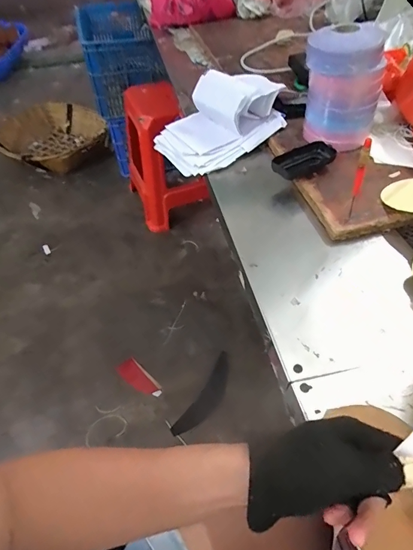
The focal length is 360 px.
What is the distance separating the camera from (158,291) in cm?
137.0

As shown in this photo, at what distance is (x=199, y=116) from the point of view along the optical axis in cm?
73.9

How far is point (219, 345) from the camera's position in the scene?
1.19 metres

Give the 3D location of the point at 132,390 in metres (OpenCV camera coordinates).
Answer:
(-0.234, 0.366, 1.153)

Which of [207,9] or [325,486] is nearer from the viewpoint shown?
[325,486]

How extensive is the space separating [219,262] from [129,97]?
0.77 metres

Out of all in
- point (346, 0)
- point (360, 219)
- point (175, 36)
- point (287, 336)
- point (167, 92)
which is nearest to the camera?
point (287, 336)

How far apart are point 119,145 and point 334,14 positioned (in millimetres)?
1068

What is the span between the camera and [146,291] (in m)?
1.37

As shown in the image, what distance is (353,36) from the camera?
53.3 centimetres

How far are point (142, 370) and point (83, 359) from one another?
23.8 cm

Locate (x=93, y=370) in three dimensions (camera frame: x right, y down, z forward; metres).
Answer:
(-0.381, 0.320, 1.225)

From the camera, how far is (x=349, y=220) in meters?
0.51

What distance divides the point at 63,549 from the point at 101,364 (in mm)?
990

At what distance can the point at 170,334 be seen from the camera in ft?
4.20

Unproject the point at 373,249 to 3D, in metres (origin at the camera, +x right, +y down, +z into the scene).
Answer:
(0.236, -0.036, 0.507)

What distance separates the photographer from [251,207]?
0.61m

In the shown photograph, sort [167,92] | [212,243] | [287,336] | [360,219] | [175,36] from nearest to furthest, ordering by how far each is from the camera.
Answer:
1. [287,336]
2. [360,219]
3. [175,36]
4. [167,92]
5. [212,243]

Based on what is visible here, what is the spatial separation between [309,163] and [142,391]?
0.84 m

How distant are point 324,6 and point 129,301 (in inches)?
45.31

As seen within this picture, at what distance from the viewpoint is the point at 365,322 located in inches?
16.88

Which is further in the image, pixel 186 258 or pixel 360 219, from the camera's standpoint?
pixel 186 258

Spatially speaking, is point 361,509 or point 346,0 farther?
point 346,0
